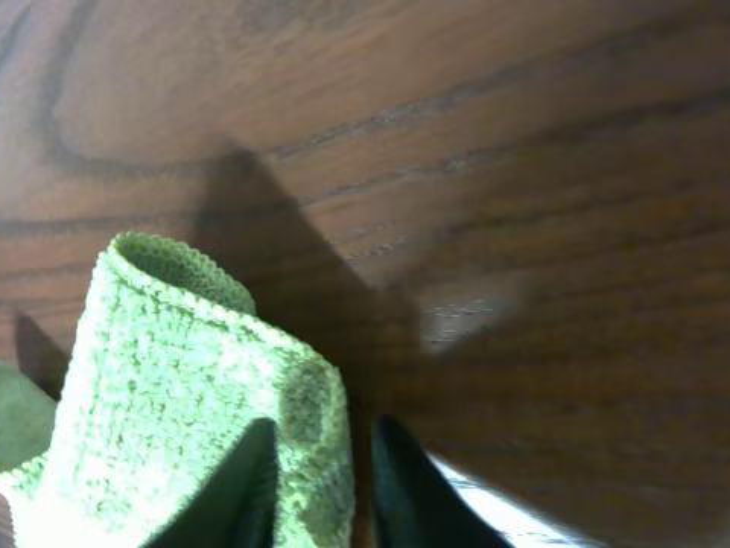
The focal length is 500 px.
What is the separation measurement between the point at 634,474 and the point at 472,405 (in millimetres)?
27

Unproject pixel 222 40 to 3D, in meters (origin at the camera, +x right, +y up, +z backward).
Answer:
(-0.034, 0.056, -0.114)

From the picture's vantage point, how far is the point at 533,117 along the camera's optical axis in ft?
0.28

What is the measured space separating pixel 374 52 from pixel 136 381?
3.23 inches

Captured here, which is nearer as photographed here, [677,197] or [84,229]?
[677,197]

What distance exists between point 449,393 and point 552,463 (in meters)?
0.02

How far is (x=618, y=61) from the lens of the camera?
0.08 metres

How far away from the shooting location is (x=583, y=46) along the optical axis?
0.261 feet

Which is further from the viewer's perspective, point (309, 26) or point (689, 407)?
point (309, 26)

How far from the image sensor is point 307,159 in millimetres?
106

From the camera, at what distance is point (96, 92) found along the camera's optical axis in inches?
5.51

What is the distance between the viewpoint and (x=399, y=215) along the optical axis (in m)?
0.10

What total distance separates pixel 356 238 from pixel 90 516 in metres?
0.09

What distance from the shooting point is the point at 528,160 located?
8.5 cm

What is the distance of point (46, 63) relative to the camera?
5.95 inches

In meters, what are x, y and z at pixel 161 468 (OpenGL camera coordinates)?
(-0.044, -0.042, -0.102)

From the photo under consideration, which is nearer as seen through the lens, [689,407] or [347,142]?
[689,407]

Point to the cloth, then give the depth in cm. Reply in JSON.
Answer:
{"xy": [172, 411], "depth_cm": 9.9}
